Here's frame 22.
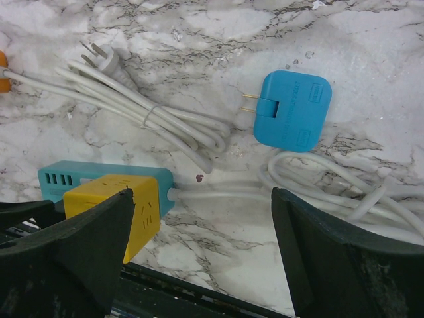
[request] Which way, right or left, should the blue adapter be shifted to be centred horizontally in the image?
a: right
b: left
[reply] b: left
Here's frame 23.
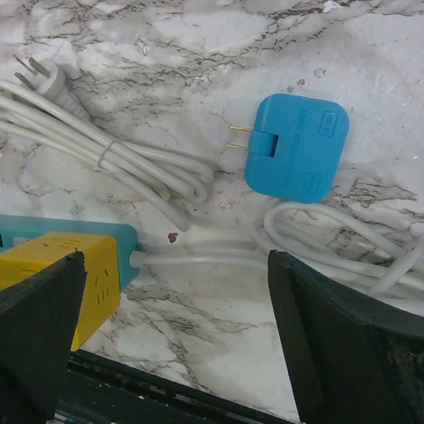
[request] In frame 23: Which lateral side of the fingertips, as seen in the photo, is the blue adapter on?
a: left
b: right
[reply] b: right
